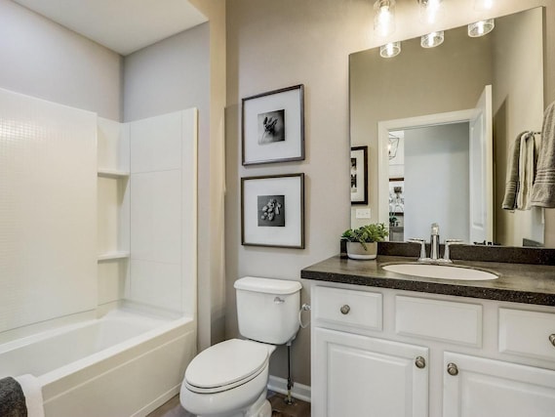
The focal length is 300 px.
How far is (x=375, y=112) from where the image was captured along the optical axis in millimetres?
1707

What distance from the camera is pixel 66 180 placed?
201 cm

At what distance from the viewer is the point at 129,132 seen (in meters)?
2.41

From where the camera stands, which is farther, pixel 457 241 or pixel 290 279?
pixel 290 279

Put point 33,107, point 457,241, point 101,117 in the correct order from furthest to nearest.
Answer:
1. point 101,117
2. point 33,107
3. point 457,241

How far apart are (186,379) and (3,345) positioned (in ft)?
3.91

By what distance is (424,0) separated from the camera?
1505 mm

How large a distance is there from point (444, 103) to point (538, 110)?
39cm

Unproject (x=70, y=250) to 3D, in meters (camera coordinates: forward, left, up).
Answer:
(2.03, 1.39, -0.28)

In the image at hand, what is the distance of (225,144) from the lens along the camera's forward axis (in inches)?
85.4

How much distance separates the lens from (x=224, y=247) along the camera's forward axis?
217 cm

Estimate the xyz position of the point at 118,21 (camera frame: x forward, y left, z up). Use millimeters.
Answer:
(2064, 1088, 1276)

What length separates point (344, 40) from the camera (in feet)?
5.76

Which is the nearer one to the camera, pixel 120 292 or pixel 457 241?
pixel 457 241

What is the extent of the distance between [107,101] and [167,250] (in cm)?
131

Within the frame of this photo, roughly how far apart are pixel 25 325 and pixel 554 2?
3.23 metres

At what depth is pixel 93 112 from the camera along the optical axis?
2174mm

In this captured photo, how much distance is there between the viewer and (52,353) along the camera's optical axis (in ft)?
6.06

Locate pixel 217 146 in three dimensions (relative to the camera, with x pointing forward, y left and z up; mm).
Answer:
(2095, 421, 429)

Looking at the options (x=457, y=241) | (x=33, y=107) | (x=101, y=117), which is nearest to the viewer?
(x=457, y=241)

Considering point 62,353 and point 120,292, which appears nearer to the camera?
point 62,353

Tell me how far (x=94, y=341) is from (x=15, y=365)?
459 millimetres

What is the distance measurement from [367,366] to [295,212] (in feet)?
3.17
